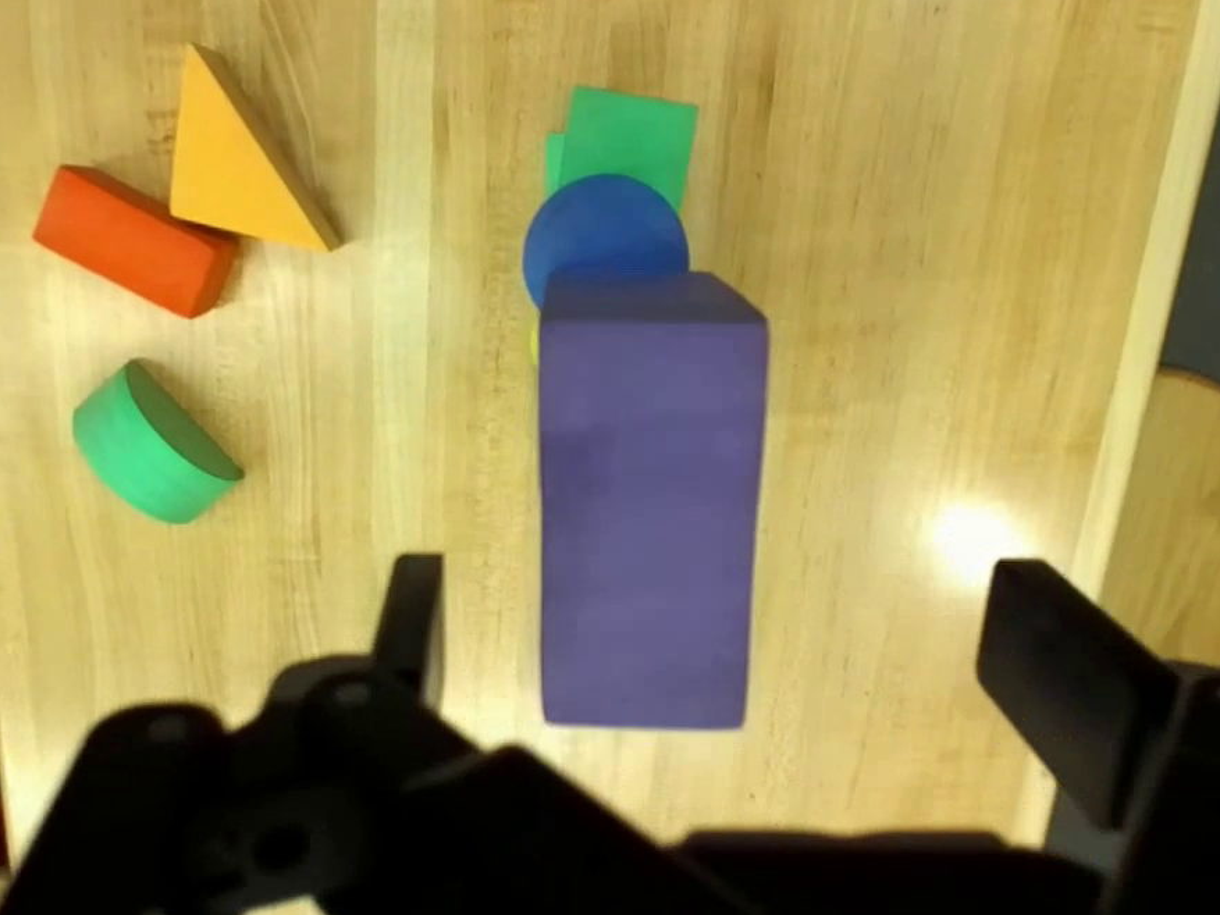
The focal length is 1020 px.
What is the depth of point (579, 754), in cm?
58.2
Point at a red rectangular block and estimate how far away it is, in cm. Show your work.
Pixel: (109, 227)
Opposite edges: (114, 281), (155, 199)
Size in the image = √((155 - 114)² + (281 - 199)²) = 92 px
Real size ≈ 4.3 cm
Distance from the camera = focal length · real size / size in the image = 1020 · 4.3 / 92 = 47.7 cm
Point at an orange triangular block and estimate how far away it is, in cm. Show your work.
Pixel: (238, 192)
Opposite edges: (170, 208), (270, 140)
Size in the image = √((270 - 170)² + (208 - 140)²) = 121 px
Real size ≈ 5.3 cm
Distance from the camera = focal length · real size / size in the image = 1020 · 5.3 / 121 = 44.7 cm
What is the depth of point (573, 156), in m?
0.299
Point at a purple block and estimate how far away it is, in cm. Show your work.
Pixel: (653, 342)
Opposite edges: (543, 500), (757, 500)
Size in the image = 757 - 543 = 214 px
Real size ≈ 3.6 cm
Distance from the camera = focal length · real size / size in the image = 1020 · 3.6 / 214 = 17.2 cm
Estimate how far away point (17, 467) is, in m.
0.523
